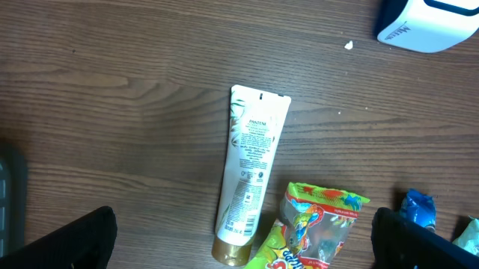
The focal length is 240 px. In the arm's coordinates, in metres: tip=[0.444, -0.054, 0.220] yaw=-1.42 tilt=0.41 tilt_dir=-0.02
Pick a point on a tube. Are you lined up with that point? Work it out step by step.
Tube: at (258, 110)
Where the gripper would land: (226, 153)
Gap right in the picture ≈ 0.039 m
Gap up in the picture ≈ 0.054 m
Picture right, in the arm's axes = (cos(yaw), sin(yaw)) = (cos(-1.42), sin(-1.42)) = (0.150, -0.989)
Picture up, in the arm's axes = (-sin(yaw), cos(yaw)) = (0.989, 0.150)
Move = gap right × picture right + gap up × picture up = 0.039 × (0.150, -0.989) + 0.054 × (0.989, 0.150) = (0.059, -0.030) m
Goal = tip + move = (0.444, -0.054) + (0.059, -0.030) = (0.503, -0.084) m
Length of the move = √(0.059² + (-0.030)²) = 0.066 m
Lined up (within 0.02 m)? 0.066 ≥ 0.02, so no
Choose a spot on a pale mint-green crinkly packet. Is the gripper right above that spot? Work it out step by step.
Pale mint-green crinkly packet: at (466, 241)
Where the gripper would land: (226, 153)
Gap right in the picture ≈ 0.339 m
Gap up in the picture ≈ -0.126 m
Picture right, in the arm's axes = (cos(yaw), sin(yaw)) = (cos(-1.42), sin(-1.42)) = (0.150, -0.989)
Picture up, in the arm's axes = (-sin(yaw), cos(yaw)) = (0.989, 0.150)
Move = gap right × picture right + gap up × picture up = 0.339 × (0.150, -0.989) + (-0.126) × (0.989, 0.150) = (-0.074, -0.354) m
Goal = tip + move = (0.444, -0.054) + (-0.074, -0.354) = (0.370, -0.408) m
Length of the move = √((-0.074)² + (-0.354)²) = 0.362 m
Lined up (within 0.02 m)? 0.362 ≥ 0.02, so no
